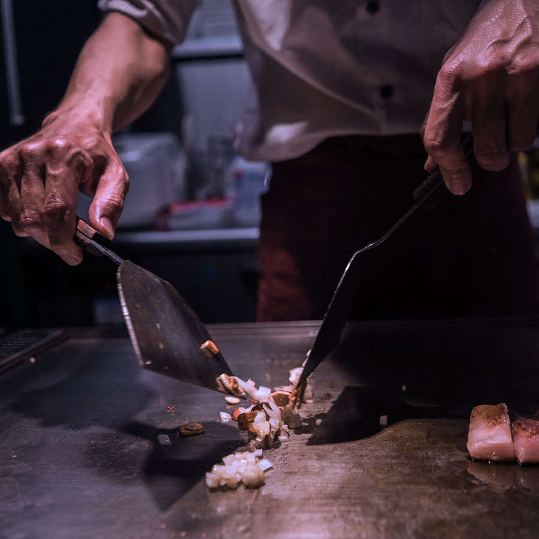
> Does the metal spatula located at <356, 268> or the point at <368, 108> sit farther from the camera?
the point at <368, 108>
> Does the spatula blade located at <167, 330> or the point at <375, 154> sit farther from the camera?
the point at <375, 154>
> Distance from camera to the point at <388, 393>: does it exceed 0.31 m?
yes
